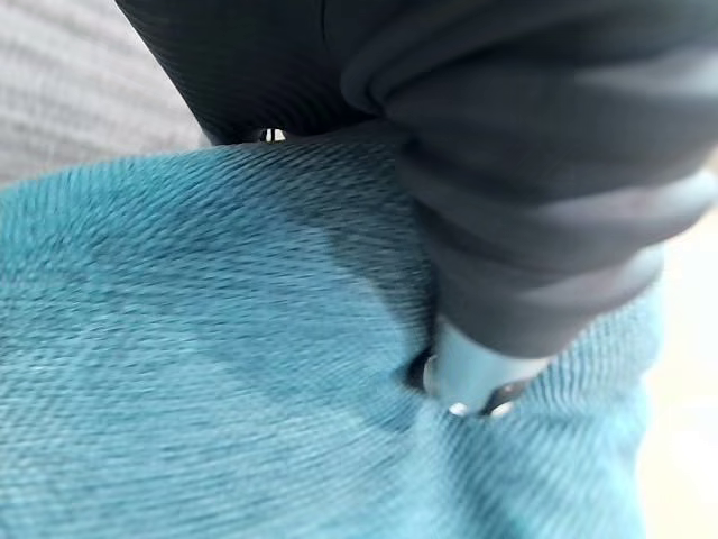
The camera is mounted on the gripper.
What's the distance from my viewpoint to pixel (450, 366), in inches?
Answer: About 3.8in from the camera.
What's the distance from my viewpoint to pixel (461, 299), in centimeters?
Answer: I'd estimate 8.6cm.
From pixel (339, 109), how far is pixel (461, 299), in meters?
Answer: That's roughly 0.068m.
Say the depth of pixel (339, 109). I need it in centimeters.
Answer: 10.6cm.
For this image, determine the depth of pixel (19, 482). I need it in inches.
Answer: I'd estimate 3.5in.
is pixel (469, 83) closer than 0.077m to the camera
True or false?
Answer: True.
